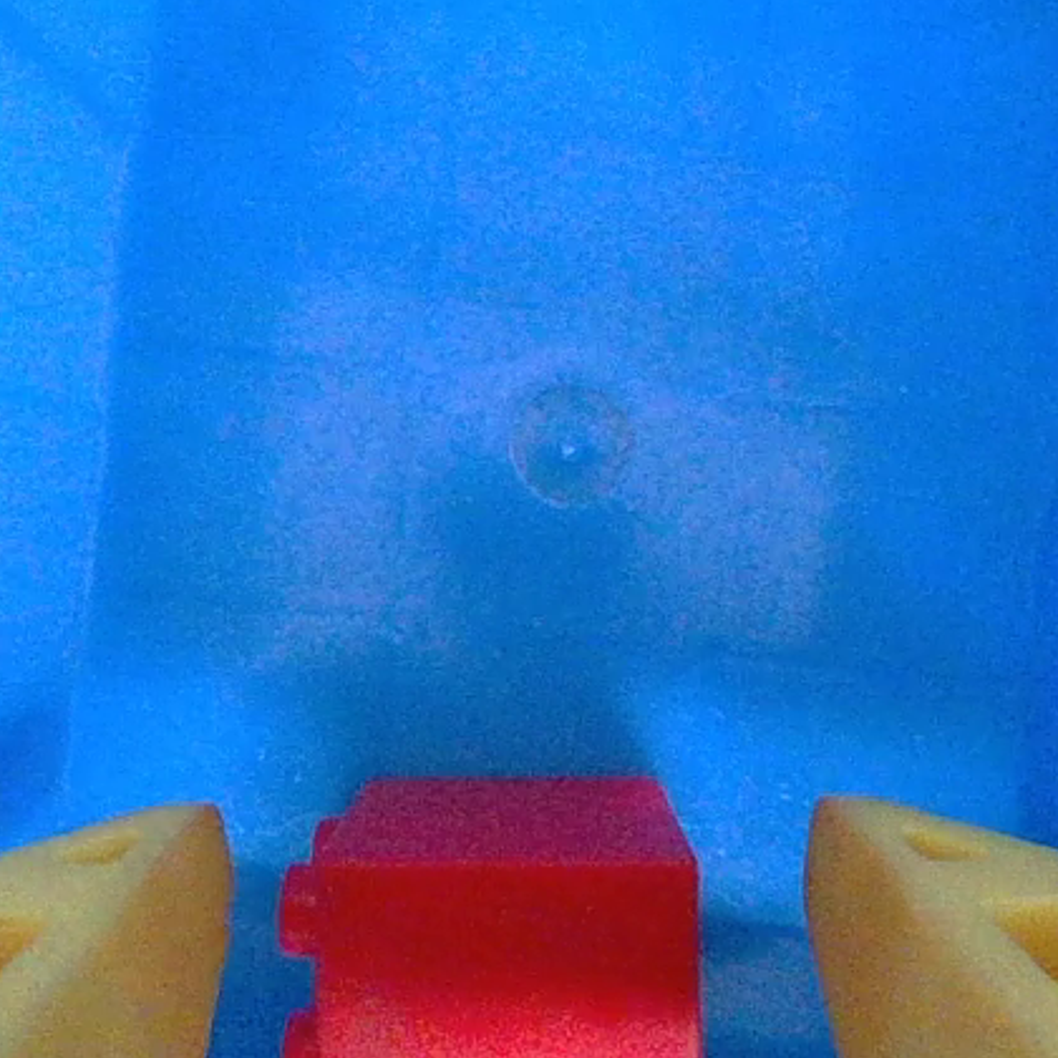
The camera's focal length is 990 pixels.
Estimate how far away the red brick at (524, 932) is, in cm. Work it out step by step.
True size ≈ 4.2 cm
Opposite edges: (278, 932), (699, 932)
Apparent size = 699 - 278 = 421 px
Depth = focal length · true size / apparent size = 990 · 4.2 / 421 = 9.9 cm
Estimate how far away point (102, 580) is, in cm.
13.1
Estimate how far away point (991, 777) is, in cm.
12.7
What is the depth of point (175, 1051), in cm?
8.0
